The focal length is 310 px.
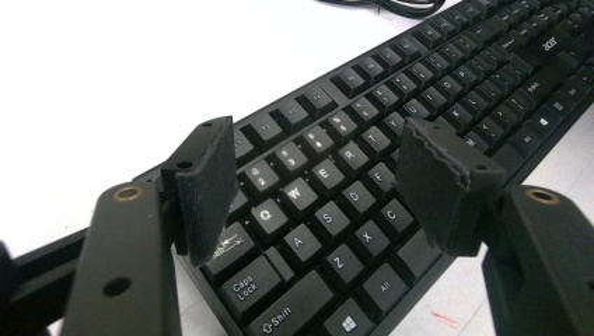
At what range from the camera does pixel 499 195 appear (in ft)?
0.250

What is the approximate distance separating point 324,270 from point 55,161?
0.492 feet

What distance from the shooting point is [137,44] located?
0.206 metres

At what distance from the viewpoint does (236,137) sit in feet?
0.523

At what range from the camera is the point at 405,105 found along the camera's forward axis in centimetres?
18.7

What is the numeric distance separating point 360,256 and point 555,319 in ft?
0.319

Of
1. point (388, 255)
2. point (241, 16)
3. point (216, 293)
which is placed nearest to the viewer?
point (216, 293)

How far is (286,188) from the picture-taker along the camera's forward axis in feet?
0.491

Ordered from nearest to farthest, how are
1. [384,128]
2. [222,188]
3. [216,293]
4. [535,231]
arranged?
[535,231] → [222,188] → [216,293] → [384,128]

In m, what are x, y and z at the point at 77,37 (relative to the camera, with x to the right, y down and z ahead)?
(-0.147, -0.088, 0.201)

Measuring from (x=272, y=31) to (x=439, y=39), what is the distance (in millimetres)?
125

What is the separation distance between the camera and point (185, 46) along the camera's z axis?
0.694 ft

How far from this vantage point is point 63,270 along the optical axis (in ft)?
0.213

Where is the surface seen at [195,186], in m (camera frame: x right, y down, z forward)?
(-0.025, 0.005, 0.076)

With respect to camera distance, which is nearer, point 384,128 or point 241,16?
point 384,128

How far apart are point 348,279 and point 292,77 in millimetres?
139

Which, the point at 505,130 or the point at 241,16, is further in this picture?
the point at 241,16

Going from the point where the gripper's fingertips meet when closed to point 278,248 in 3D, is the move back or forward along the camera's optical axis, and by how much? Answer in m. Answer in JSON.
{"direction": "forward", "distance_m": 0.032}

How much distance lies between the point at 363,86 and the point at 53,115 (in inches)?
7.18

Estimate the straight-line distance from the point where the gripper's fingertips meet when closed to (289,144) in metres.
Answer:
0.055

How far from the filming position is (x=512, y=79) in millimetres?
216

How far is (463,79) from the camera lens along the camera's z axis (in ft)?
0.680

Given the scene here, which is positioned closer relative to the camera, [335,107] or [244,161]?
[244,161]

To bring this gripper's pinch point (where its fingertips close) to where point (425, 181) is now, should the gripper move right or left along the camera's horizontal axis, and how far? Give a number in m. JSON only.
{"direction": "right", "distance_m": 0.034}

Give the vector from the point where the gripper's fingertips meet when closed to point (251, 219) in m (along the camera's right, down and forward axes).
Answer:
(-0.026, 0.028, 0.034)

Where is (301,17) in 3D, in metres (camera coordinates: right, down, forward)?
(0.004, -0.123, 0.247)
